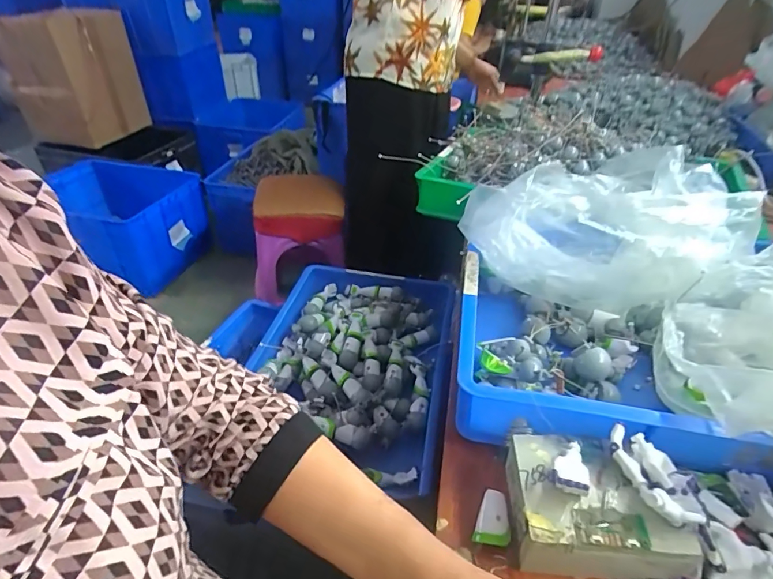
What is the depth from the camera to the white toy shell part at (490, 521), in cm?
36.9
